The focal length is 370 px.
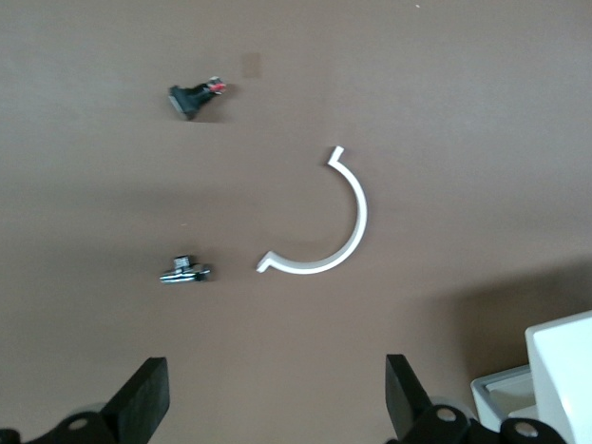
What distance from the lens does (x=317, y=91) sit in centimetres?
46.4

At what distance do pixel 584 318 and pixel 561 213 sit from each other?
190mm

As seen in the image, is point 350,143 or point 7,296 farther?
point 7,296

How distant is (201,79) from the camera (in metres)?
0.461

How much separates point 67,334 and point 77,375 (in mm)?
66

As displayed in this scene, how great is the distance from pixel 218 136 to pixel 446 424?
435 mm

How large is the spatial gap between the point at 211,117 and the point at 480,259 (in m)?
0.411

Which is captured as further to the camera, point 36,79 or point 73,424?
point 36,79

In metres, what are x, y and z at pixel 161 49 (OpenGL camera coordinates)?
(-0.166, 0.211, -0.454)

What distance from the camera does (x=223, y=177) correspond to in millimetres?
485

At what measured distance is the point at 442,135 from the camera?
1.559 feet

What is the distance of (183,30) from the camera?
44.9 centimetres

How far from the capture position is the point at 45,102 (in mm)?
466

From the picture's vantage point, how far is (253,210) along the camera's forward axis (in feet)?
1.621

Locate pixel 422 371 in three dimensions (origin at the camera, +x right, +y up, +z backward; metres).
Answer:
(0.189, -0.224, -0.545)

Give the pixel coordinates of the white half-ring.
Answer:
(353, 241)

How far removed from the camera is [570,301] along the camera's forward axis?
52.1cm

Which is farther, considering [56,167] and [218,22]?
[56,167]
